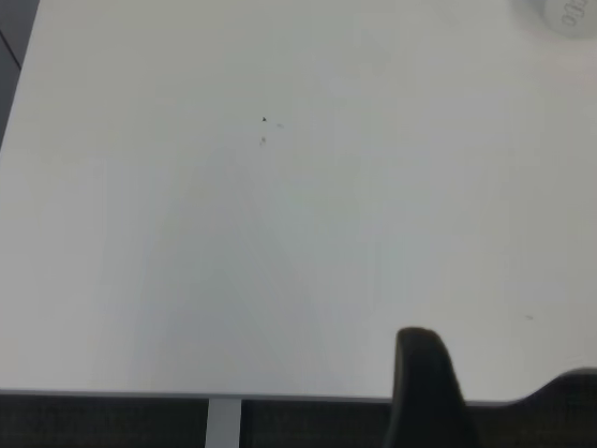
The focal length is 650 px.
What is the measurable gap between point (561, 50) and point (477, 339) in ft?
0.928

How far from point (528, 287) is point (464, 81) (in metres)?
0.192

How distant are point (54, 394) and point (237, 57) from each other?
0.316 meters

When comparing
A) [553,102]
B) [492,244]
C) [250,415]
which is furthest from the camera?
[250,415]

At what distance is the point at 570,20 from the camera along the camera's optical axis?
1.896 feet

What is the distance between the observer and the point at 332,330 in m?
0.475

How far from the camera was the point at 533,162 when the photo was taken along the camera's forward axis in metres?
0.537

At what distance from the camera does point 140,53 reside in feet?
1.922

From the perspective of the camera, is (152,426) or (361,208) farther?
(152,426)

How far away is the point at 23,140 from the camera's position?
546mm

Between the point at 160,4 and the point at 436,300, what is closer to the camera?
the point at 436,300

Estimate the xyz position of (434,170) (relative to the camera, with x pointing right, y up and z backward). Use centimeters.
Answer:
(11.1, 4.3, -53.4)

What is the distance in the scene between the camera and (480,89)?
56.9cm

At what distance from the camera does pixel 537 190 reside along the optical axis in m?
0.526

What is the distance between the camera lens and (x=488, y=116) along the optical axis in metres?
0.556

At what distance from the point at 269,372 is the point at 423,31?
33.8 centimetres

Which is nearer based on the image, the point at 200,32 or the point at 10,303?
the point at 10,303

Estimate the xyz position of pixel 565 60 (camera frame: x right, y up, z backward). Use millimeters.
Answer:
(234, 144, -582)

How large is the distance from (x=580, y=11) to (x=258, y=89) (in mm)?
282

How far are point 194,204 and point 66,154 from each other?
116mm

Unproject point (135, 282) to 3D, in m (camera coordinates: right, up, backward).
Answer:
(-0.122, -0.044, -0.491)

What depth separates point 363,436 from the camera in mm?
1294

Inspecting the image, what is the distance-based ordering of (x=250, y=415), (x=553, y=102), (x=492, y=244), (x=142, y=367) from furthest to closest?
(x=250, y=415)
(x=553, y=102)
(x=492, y=244)
(x=142, y=367)
